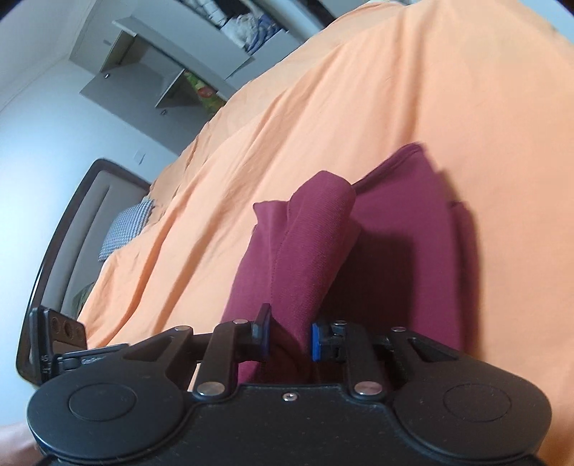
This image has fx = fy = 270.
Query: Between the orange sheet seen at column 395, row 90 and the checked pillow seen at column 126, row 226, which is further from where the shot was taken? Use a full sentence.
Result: Between the checked pillow seen at column 126, row 226 and the orange sheet seen at column 395, row 90, the object deeper in the scene is the checked pillow.
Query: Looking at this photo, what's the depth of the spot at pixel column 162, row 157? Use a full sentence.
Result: The spot at pixel column 162, row 157 is at a depth of 2.53 meters.
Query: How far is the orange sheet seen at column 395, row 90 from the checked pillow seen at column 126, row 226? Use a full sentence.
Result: The real-world distance between the orange sheet seen at column 395, row 90 and the checked pillow seen at column 126, row 226 is approximately 1.73 meters.
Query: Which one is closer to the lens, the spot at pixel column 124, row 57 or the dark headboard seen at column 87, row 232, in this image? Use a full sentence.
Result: Between the spot at pixel column 124, row 57 and the dark headboard seen at column 87, row 232, the lens is nearest to the dark headboard seen at column 87, row 232.
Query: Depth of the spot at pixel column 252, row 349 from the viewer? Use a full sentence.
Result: In camera coordinates, the spot at pixel column 252, row 349 has a depth of 0.10 meters.
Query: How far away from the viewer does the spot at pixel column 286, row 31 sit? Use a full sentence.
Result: The spot at pixel column 286, row 31 appears at a camera distance of 1.89 meters.
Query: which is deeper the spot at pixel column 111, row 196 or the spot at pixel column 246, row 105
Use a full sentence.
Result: In this photo, of the spot at pixel column 111, row 196 and the spot at pixel column 246, row 105, the more distant one is the spot at pixel column 111, row 196.
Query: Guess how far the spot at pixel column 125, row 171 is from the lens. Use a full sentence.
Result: The range from the camera to the spot at pixel column 125, row 171 is 1.93 meters.
